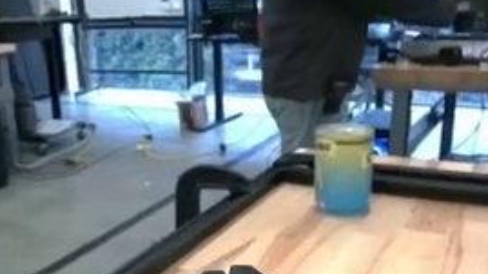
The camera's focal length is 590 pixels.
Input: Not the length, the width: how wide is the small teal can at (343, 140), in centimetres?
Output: ~6.6cm
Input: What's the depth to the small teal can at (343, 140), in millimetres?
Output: ~675mm
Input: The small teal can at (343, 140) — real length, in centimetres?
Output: ~10.7cm
